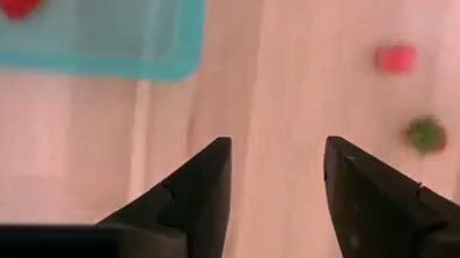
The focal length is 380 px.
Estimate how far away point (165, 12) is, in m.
0.285
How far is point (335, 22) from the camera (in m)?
0.329
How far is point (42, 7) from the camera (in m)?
0.260
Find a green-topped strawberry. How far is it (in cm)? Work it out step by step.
Location: (425, 132)
Edge pixels: (412, 121), (442, 150)
Span in the image = √((442 - 412)² + (150 - 121)²) = 42 px
Real span ≈ 3.8 cm
Depth = focal length · real span / span in the image = 380 · 3.8 / 42 = 34.4 cm
